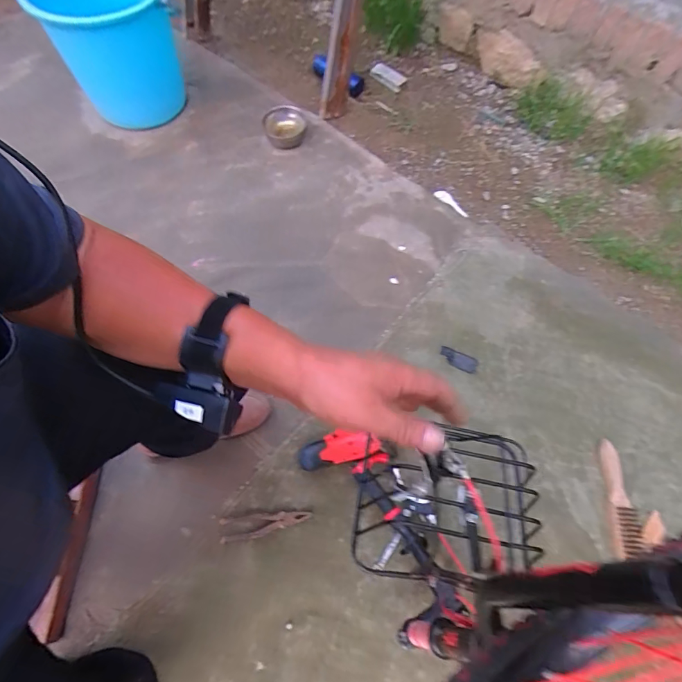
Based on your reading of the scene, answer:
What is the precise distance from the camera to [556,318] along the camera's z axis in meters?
0.983

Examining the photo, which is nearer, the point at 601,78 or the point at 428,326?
the point at 428,326

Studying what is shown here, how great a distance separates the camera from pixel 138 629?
70.1 cm

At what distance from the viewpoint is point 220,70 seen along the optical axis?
1.459 meters

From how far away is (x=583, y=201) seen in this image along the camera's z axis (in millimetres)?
1141

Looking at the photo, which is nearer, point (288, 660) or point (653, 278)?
point (288, 660)

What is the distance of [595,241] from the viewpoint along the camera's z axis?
3.567ft

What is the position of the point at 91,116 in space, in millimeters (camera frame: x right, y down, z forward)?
(-751, -678, 1236)

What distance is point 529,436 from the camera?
2.812 feet

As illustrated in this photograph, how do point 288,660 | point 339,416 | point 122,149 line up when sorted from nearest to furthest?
point 339,416 < point 288,660 < point 122,149

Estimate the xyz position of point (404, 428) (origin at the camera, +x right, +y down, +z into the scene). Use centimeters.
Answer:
(4.7, 6.5, 30.5)

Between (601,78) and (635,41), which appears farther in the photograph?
(601,78)

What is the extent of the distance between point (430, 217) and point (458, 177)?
0.185m

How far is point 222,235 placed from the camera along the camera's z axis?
1.079m

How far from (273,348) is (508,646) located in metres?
0.324

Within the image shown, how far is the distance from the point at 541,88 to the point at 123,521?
157.9cm

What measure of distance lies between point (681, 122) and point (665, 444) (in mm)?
880

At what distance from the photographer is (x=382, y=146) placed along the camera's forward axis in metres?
1.309

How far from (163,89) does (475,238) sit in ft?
3.407

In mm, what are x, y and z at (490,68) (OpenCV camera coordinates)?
(516, -940, 1417)

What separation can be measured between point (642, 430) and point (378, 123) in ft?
3.748

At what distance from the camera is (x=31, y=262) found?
0.285 metres

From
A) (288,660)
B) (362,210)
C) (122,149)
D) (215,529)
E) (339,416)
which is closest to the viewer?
(339,416)
